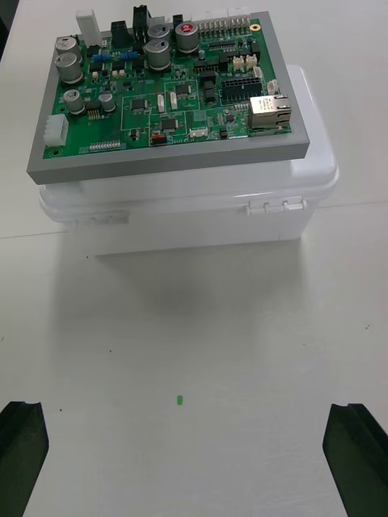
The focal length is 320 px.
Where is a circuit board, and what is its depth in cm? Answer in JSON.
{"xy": [125, 126], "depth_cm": 22.7}
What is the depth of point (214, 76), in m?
0.234
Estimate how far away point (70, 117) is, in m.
0.236
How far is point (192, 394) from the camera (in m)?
0.293
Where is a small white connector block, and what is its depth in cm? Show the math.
Pixel: (56, 132)
Opposite edges: (44, 130), (67, 130)
Span in pixels = 67 - 44 = 23 px
True span ~ 1.5 cm
Depth = focal length * true span / span in pixels = 320 * 1.5 / 23 = 20.9 cm
